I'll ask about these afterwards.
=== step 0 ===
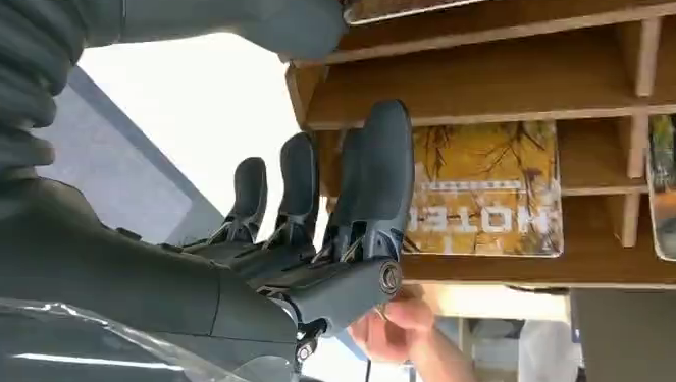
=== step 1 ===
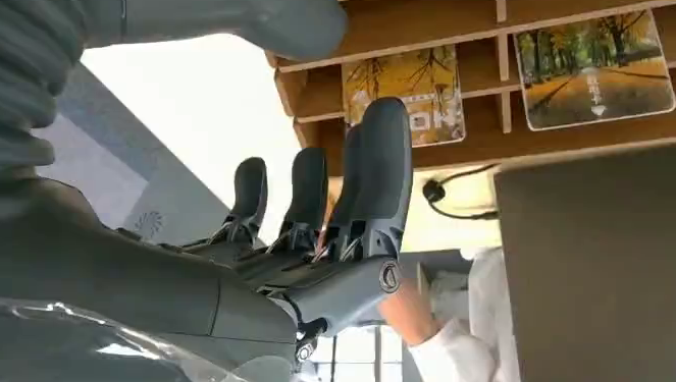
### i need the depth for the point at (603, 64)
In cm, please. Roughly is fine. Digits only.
17

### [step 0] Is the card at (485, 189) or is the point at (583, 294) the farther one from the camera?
point at (583, 294)

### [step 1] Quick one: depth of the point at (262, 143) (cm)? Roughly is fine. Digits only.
43

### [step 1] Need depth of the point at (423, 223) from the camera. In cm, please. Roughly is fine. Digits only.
57

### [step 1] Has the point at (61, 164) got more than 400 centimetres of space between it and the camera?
No

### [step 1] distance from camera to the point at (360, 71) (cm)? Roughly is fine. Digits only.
20

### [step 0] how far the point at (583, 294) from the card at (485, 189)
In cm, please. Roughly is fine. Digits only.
24

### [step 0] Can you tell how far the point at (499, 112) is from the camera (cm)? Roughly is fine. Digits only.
13

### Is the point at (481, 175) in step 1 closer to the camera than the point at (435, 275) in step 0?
No

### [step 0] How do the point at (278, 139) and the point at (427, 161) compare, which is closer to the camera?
point at (427, 161)

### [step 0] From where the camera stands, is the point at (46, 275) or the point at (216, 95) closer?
point at (46, 275)

